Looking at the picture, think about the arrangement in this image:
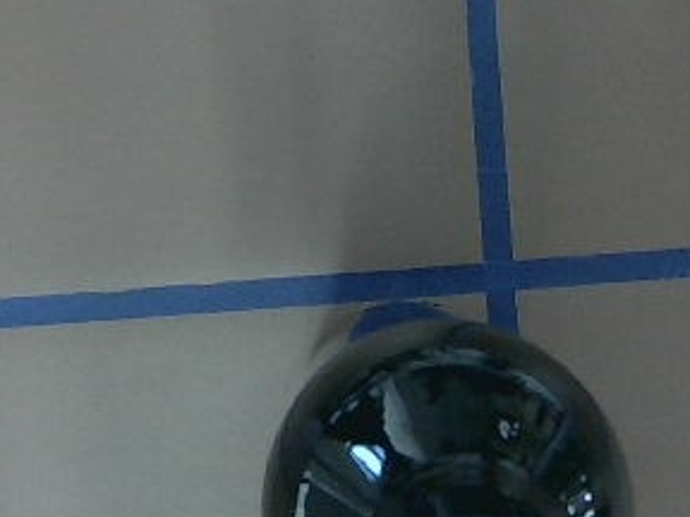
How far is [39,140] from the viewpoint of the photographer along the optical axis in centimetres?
36.8

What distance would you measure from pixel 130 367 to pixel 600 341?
15.6 centimetres

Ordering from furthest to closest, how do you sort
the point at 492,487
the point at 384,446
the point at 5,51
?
the point at 5,51 > the point at 384,446 > the point at 492,487

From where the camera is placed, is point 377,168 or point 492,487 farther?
point 377,168

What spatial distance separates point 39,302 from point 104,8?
0.330 ft

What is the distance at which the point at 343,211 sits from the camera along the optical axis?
0.369m

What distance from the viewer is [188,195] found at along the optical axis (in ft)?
1.209

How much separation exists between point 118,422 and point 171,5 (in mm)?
140

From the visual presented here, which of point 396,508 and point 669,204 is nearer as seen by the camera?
point 396,508

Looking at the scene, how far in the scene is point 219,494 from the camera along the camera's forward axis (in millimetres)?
371

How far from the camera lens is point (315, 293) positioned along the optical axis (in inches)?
14.53

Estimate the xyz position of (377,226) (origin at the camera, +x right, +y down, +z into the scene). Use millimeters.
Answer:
(11, -11, 369)

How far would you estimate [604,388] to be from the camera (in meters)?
0.371

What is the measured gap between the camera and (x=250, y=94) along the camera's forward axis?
36.8 cm

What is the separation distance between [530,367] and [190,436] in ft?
0.588

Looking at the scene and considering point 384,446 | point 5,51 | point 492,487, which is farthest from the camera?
point 5,51

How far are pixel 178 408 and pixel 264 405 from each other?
29 millimetres

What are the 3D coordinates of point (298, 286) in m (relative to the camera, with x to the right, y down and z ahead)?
(-0.016, 0.009, 0.369)

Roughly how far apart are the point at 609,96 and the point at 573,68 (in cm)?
1.5

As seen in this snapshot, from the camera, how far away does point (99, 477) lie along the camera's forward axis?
0.370 m

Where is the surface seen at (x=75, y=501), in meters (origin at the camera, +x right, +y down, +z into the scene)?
(-0.089, 0.080, 0.371)

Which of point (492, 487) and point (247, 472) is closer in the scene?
point (492, 487)

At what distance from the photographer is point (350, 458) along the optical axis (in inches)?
8.19
